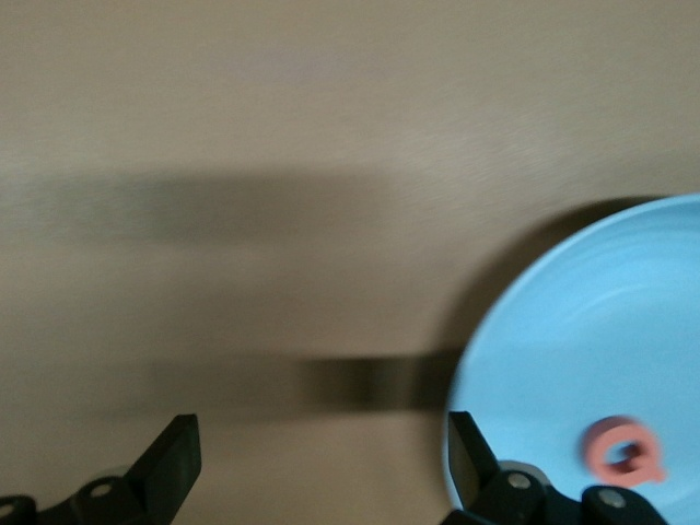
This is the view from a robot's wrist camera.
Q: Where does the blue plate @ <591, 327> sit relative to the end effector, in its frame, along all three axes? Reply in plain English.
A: The move is 12.0 cm right, 2.8 cm up and 3.0 cm forward.
